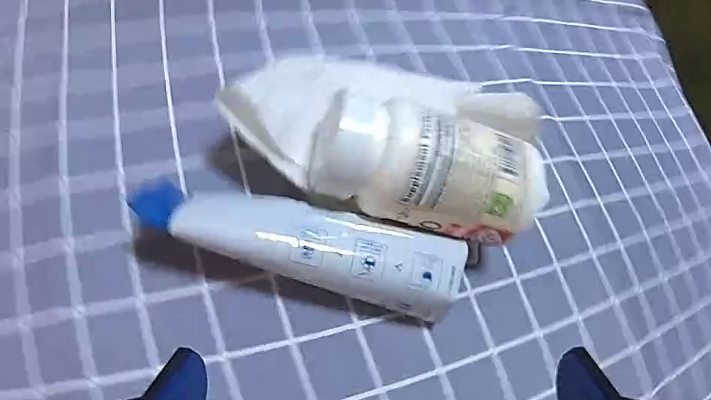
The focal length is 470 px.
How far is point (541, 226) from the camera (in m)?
0.22
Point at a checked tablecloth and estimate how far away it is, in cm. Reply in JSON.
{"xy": [7, 188], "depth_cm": 14.7}
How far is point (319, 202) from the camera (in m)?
0.16
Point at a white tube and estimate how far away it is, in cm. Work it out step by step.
Location: (310, 256)
Opposite edges: (288, 277), (306, 203)
Size in pixels = sqrt((306 - 288)**2 + (277 - 203)**2) = 76 px
True size ~ 2.6 cm
Distance = focal length * true size / size in pixels = 470 * 2.6 / 76 = 16.1 cm
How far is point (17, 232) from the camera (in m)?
0.14
